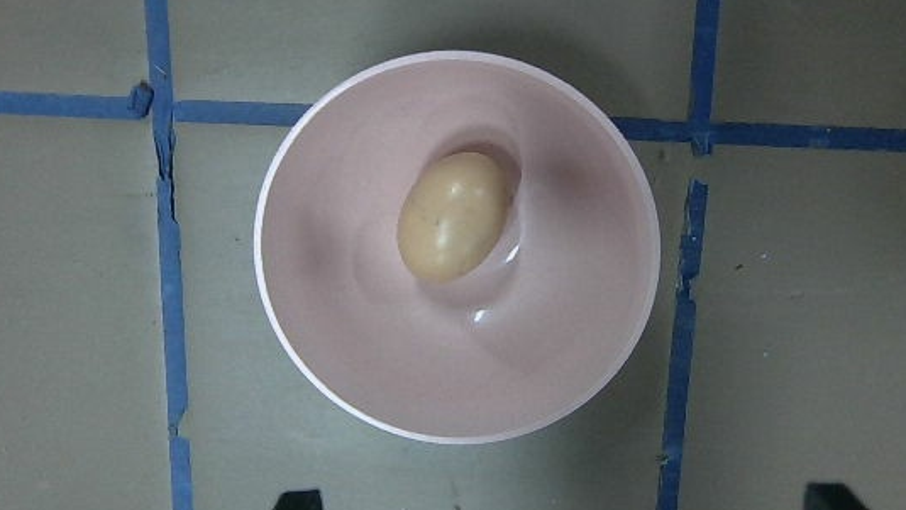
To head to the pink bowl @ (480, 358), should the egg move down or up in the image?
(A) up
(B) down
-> (B)
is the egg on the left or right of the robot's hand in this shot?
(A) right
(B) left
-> (B)
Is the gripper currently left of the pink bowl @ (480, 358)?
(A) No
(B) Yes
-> (A)
